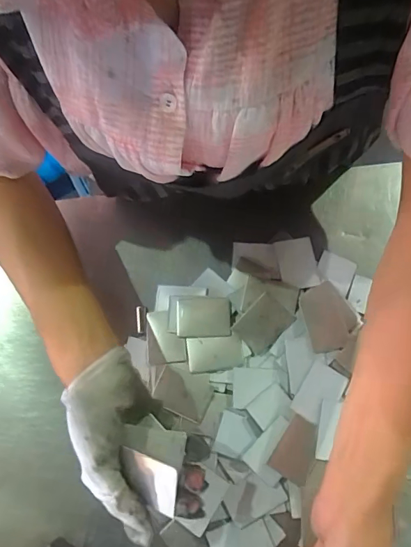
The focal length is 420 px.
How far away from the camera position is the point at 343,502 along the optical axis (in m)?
0.254

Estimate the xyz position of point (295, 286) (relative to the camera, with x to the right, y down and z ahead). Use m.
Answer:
(0.082, 0.012, 0.389)

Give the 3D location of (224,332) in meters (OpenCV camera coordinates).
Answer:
(0.017, 0.053, 0.381)

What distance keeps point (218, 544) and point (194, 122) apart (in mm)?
324

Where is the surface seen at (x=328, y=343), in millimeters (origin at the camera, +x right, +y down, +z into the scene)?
(109, 62, 375)

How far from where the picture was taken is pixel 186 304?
39.3cm

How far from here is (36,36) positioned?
0.743 feet

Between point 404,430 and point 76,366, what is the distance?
0.216 meters

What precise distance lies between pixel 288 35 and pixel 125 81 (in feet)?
0.295

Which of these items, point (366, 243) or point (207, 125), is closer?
point (207, 125)

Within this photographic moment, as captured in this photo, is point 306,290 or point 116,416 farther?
point 306,290

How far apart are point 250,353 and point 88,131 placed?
0.742 ft

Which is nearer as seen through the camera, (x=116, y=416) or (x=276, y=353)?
(x=116, y=416)

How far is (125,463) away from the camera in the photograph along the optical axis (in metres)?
0.289

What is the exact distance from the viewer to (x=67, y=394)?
0.942ft

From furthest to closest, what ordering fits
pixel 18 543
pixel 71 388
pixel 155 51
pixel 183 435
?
1. pixel 18 543
2. pixel 183 435
3. pixel 71 388
4. pixel 155 51

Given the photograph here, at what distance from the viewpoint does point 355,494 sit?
0.825 ft

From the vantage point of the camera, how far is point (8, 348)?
1.345ft

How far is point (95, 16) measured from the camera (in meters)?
0.206

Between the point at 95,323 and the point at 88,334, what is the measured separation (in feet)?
0.037

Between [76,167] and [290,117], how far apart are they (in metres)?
0.192

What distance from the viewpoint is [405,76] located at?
222mm

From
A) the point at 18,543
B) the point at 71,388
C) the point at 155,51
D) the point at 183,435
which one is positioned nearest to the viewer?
the point at 155,51
